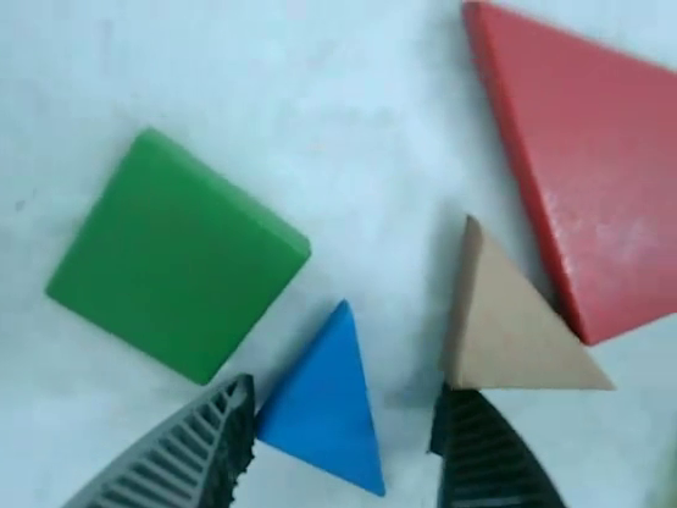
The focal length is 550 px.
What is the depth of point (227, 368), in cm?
12.4
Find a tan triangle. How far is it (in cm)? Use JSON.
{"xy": [508, 330], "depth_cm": 11.0}
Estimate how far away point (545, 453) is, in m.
0.13
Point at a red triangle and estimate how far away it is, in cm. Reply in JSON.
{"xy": [592, 182], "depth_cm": 10.1}
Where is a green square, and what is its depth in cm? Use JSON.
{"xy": [177, 255], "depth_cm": 10.4}
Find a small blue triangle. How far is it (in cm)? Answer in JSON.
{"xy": [322, 402], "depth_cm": 11.8}
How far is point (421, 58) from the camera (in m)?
0.10
